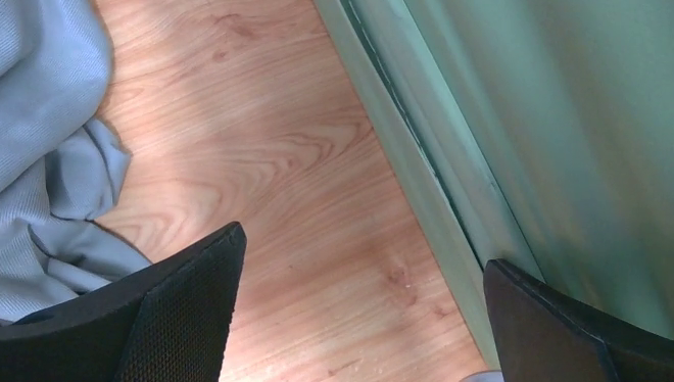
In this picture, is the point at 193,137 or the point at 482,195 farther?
the point at 193,137

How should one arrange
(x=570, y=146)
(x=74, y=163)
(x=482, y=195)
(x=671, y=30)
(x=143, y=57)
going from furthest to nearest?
(x=143, y=57) > (x=74, y=163) > (x=482, y=195) > (x=570, y=146) > (x=671, y=30)

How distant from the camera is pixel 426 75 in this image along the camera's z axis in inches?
5.00

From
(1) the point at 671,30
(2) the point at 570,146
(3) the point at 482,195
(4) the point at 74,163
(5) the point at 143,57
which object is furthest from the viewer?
(5) the point at 143,57

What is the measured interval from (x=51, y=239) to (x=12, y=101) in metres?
0.068

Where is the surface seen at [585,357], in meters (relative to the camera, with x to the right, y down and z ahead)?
(0.046, 0.031, 0.078)

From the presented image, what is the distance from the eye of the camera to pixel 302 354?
0.859ft

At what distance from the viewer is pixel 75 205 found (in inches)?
9.04

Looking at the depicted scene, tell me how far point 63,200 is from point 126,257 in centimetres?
4.3

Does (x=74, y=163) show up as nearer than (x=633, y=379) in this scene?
No

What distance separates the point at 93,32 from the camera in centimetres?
24.3

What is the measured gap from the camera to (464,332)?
27.1 cm

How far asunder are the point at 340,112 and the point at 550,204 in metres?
0.178

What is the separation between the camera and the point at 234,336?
258 millimetres

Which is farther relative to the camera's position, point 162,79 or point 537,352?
point 162,79

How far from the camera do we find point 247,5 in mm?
264

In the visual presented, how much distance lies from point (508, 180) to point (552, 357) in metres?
0.047

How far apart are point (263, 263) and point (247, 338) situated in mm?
45

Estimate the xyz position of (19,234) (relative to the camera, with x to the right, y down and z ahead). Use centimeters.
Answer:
(-14.6, 2.0, 21.1)

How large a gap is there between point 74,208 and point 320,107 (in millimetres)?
141

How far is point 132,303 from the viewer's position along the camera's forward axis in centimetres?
8.7

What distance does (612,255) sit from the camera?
0.093m

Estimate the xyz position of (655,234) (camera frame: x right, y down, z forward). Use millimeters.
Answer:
(61, 8, 80)
